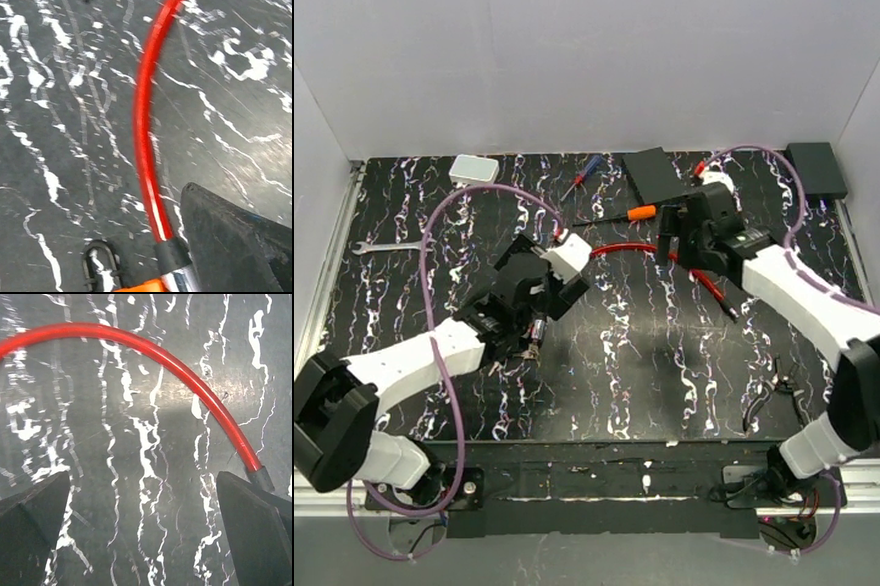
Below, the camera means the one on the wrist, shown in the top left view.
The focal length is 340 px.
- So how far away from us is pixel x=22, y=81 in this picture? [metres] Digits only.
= 0.333
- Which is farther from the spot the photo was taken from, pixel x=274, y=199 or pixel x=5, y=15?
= pixel x=5, y=15
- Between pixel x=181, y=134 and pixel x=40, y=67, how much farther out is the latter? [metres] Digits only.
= 0.055
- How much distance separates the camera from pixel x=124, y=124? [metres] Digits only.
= 0.289
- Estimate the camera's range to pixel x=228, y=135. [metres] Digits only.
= 0.263
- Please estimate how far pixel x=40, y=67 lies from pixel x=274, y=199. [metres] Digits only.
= 0.237
